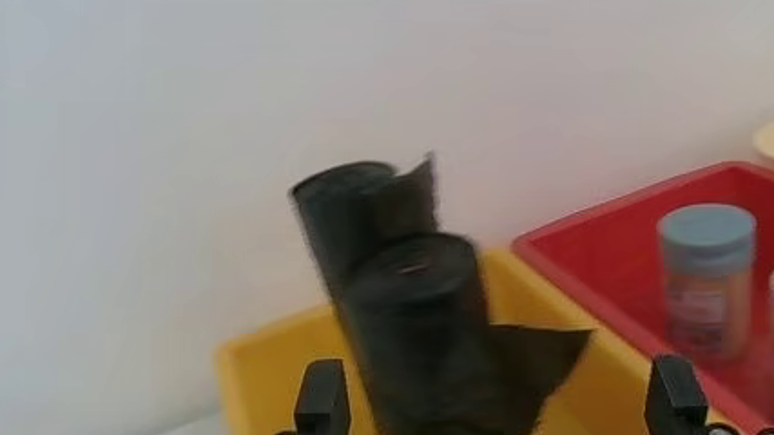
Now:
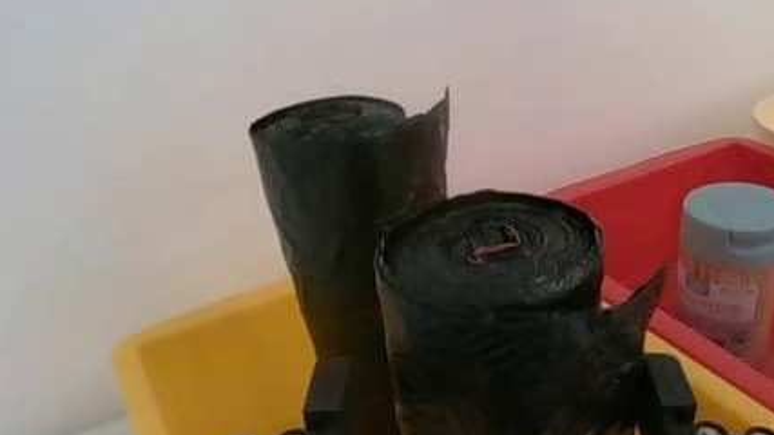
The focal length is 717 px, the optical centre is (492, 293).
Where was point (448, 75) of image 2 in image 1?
[469, 129]
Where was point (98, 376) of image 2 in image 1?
[207, 377]
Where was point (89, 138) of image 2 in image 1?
[195, 199]
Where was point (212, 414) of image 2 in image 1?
[287, 402]
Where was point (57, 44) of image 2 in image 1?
[171, 134]
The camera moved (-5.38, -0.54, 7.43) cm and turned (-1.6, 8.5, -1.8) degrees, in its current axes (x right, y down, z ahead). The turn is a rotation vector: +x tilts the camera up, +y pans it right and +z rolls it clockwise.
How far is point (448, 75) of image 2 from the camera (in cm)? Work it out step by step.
In image 1: (469, 129)
Lens distortion: small
Corrected for the turn = (469, 129) rotated by (1.6, -8.5, 1.8) degrees = (366, 103)
Shift in x = 366 - 448 = -82 px
Pixels from centre = 366 - 492 = -126 px
Depth = (focal length * move right - pixels from centre * move ahead) / shift = (717 * (-5.38) - (-126) * 7.43) / (-82) = (-3857.46 - (-936.18)) / (-82) = -2921.28 / (-82) = 35.6 cm
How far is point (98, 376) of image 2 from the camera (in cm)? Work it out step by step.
In image 1: (207, 377)
Lens distortion: small
Corrected for the turn = (207, 377) rotated by (1.6, -8.5, 1.8) degrees = (74, 351)
Shift in y = 351 - 376 = -25 px
Pixels from centre = 351 - 293 = 58 px
Depth = (focal length * move down - pixels from centre * move ahead) / shift = (717 * (-0.54) - 58 * 7.43) / (-25) = (-387.18 - 430.94) / (-25) = -818.12 / (-25) = 32.7 cm
